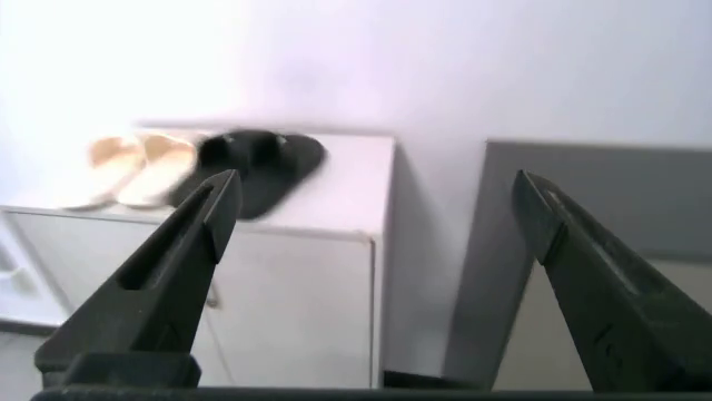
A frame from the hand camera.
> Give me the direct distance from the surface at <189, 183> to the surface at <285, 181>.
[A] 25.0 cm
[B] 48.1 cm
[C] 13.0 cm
C
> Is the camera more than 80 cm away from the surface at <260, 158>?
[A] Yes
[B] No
B
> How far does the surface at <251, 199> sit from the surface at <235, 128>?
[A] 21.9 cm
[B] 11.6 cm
A
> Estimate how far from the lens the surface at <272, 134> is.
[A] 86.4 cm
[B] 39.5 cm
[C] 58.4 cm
C
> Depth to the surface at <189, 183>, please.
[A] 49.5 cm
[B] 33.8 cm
A
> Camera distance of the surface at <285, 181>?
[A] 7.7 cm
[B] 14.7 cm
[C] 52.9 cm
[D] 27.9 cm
C
